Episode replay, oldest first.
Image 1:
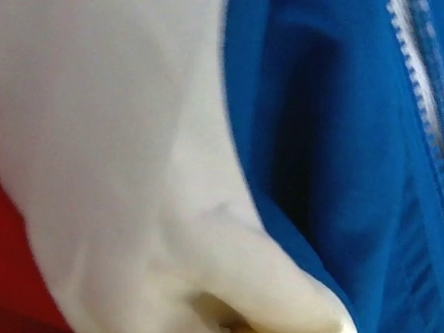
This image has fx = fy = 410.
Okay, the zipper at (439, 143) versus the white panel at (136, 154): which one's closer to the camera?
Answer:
white panel
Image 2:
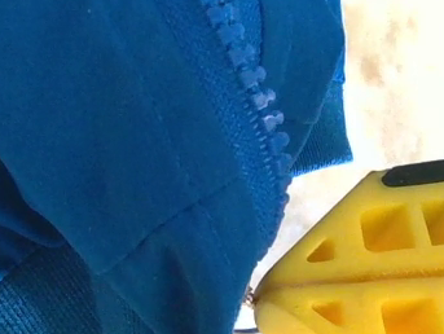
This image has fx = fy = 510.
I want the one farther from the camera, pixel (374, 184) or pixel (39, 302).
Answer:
pixel (39, 302)
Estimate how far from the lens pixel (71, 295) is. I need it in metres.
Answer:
0.14
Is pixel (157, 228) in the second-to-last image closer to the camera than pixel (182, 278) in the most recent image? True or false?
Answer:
True.
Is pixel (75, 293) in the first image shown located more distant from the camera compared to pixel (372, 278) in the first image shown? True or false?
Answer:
False.
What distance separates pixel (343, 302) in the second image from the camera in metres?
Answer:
0.10
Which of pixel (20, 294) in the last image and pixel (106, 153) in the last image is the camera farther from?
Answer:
pixel (20, 294) in the last image
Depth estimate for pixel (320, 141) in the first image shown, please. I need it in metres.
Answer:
0.09
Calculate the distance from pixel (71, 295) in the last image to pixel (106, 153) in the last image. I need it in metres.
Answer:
0.07
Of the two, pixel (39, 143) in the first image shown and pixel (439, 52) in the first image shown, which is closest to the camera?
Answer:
pixel (39, 143) in the first image shown
